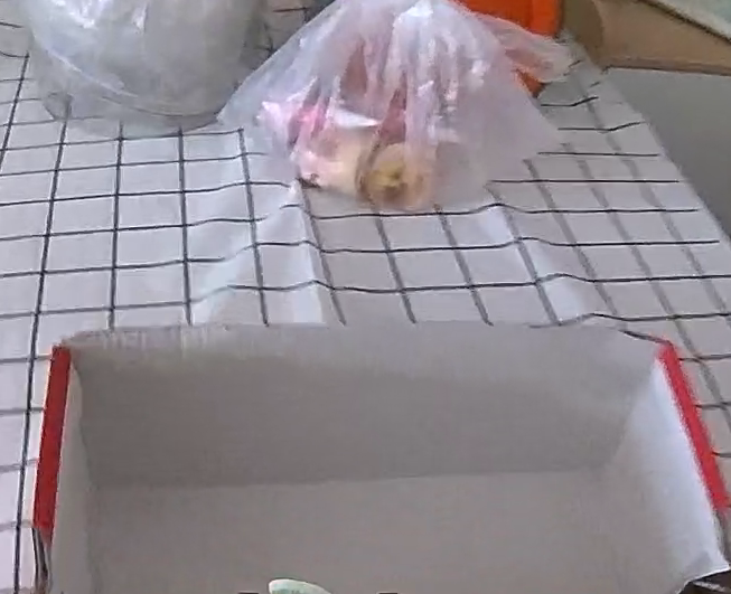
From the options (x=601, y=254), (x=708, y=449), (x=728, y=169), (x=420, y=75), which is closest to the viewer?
(x=708, y=449)

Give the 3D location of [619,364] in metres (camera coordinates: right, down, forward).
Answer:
(0.118, 0.029, 0.376)

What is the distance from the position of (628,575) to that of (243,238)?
31.7cm

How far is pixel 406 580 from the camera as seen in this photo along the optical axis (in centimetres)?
38.3

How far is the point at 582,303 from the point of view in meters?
0.539

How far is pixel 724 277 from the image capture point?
1.913ft

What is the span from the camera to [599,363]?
1.229ft

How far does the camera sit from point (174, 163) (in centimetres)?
60.4

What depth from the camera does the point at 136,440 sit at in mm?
371

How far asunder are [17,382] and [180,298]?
11.3 cm

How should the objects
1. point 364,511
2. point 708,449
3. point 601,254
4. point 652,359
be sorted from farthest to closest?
point 601,254 → point 364,511 → point 652,359 → point 708,449

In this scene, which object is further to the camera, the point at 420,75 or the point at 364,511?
the point at 420,75

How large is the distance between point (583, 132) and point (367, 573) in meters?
0.459

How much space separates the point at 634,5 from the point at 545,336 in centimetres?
66.3

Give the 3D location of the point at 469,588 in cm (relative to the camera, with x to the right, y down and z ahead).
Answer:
(5.1, 13.9, 38.3)

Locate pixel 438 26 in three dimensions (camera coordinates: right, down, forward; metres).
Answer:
(0.047, -0.175, 0.519)

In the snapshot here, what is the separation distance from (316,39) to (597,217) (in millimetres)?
244

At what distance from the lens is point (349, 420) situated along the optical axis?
0.382m

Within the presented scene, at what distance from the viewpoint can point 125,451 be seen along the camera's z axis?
37.5 centimetres

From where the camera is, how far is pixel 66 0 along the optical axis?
21.94 inches

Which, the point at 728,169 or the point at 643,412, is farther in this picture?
the point at 728,169

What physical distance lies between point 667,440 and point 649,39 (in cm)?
59.1

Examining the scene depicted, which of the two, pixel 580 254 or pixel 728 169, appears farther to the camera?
pixel 728 169
